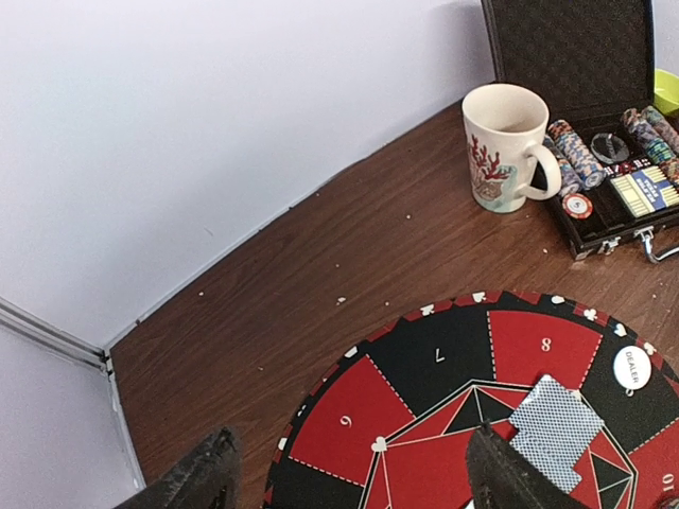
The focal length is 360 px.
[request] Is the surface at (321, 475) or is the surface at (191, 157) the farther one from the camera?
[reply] surface at (191, 157)
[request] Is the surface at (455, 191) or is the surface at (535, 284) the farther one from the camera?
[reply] surface at (455, 191)
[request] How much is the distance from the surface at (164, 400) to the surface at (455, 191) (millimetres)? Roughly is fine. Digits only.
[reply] 481
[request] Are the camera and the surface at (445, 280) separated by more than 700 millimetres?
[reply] no
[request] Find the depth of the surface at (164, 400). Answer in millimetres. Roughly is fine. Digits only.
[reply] 412
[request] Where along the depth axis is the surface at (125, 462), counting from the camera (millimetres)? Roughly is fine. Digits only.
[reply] 408
